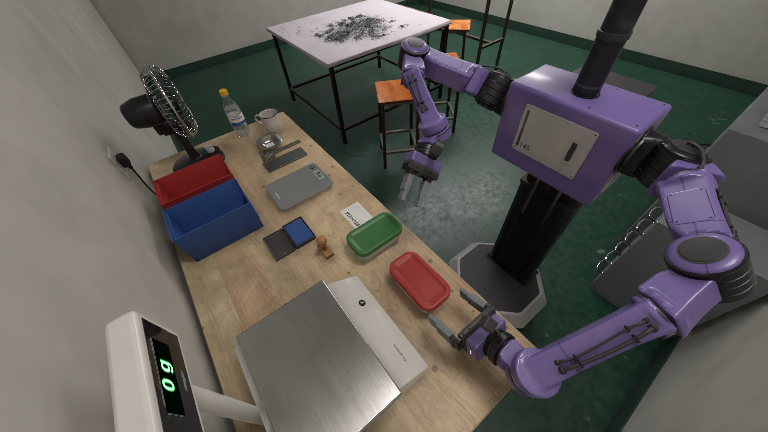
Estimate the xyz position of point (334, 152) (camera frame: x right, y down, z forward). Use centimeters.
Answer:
(-47.1, -60.4, 271.1)

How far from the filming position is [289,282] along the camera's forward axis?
84.4cm

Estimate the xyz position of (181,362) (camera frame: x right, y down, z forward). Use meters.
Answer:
(-0.280, 0.202, 0.394)

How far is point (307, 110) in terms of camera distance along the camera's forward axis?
10.641 ft

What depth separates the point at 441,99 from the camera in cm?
323.3

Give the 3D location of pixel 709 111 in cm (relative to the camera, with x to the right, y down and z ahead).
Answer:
(319.5, -102.6, 279.6)

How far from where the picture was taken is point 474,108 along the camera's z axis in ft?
10.08

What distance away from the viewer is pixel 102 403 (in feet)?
1.21

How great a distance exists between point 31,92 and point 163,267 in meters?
0.51

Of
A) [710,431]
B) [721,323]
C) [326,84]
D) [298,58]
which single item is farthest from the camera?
[298,58]

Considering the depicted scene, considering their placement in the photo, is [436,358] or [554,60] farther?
[554,60]

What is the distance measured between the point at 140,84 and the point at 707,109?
5821mm

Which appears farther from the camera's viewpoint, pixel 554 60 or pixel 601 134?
pixel 554 60

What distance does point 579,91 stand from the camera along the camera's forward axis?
70.9 centimetres

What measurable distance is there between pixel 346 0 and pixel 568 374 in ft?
19.45

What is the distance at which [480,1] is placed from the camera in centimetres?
468.0

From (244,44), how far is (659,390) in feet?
18.38

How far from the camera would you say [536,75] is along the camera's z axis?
0.80 meters

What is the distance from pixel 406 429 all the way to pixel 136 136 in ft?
5.80

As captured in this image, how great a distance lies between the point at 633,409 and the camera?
1228mm

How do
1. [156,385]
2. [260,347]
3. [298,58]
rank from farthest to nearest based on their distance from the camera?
1. [298,58]
2. [260,347]
3. [156,385]

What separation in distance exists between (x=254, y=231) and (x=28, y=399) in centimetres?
70.0

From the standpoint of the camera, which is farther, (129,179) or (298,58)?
(298,58)
